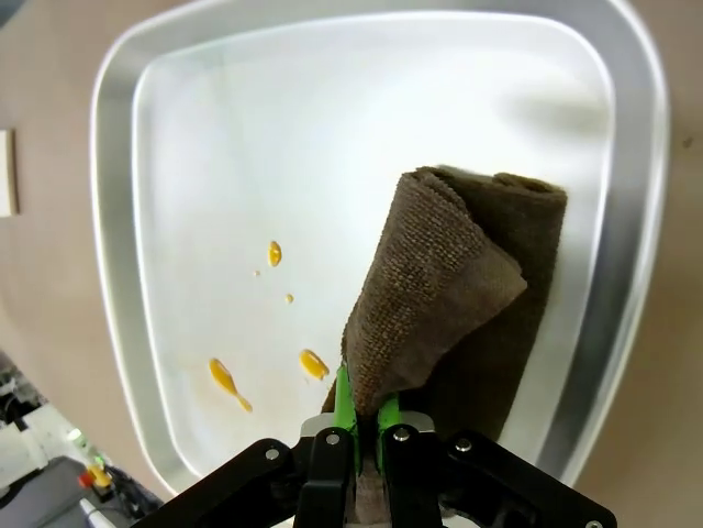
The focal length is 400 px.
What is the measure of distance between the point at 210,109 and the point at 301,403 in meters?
0.171

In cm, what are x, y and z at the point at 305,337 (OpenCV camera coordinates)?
(-2.4, 3.4, 20.7)

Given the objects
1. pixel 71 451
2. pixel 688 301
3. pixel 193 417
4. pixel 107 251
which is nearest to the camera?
pixel 688 301

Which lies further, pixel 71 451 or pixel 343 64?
pixel 71 451

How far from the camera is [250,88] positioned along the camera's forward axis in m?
0.181

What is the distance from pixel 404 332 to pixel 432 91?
0.096 meters

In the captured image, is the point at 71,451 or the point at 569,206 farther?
the point at 71,451

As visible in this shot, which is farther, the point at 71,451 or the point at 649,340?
the point at 71,451

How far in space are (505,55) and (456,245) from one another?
0.274 ft

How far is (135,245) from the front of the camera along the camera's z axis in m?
0.247

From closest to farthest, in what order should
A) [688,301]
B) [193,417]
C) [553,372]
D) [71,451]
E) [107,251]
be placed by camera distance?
[688,301] → [553,372] → [107,251] → [193,417] → [71,451]

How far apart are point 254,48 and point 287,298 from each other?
12.8 centimetres

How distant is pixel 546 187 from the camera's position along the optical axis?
13.4 centimetres

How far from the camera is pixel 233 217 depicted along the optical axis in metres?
0.206

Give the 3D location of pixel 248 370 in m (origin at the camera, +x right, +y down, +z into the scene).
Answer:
(-0.062, 0.059, 0.233)

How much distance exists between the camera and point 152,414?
281 millimetres

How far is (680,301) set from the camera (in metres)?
0.121

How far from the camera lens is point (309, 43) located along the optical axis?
0.529 feet

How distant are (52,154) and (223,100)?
0.241 metres

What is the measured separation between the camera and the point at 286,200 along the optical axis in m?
0.189

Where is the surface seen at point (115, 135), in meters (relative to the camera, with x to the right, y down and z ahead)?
(-0.152, -0.087, 0.218)

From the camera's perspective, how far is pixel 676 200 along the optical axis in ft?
0.374

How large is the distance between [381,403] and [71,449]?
0.887 metres
